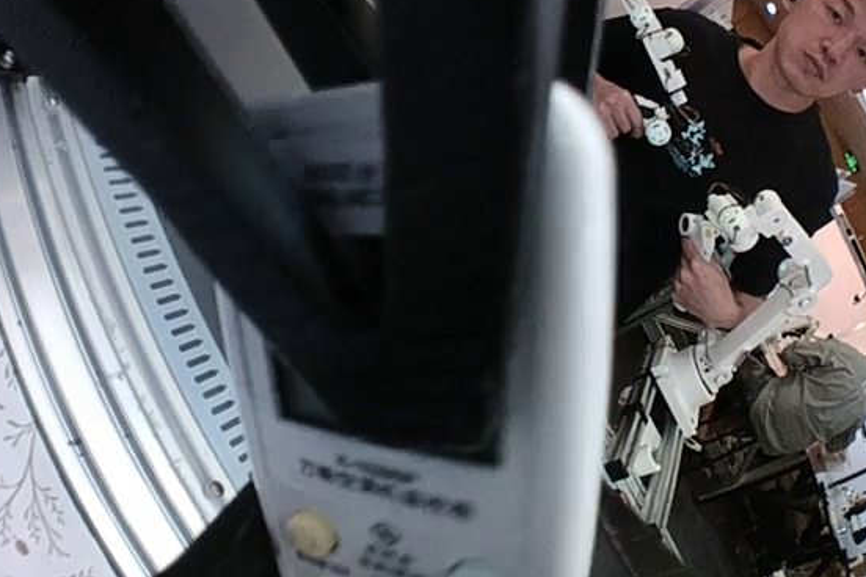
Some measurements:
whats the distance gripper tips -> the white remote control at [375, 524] 3.7 cm
